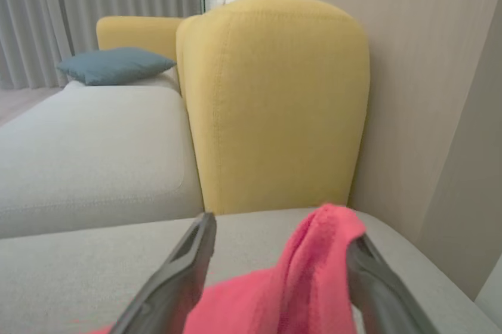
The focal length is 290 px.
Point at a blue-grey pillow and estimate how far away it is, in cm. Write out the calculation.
Pixel: (114, 67)
Endpoints: (65, 73), (169, 59)
Size in the image = √((169 - 65)² + (73 - 59)²) = 105 px
Real size ≈ 53.0 cm
Distance = focal length · real size / size in the image = 290 · 53.0 / 105 = 146.4 cm
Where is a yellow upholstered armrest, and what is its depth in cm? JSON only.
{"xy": [143, 32], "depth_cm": 235.5}
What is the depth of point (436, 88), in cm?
42.5
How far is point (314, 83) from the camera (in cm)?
48.2
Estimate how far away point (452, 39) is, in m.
0.39
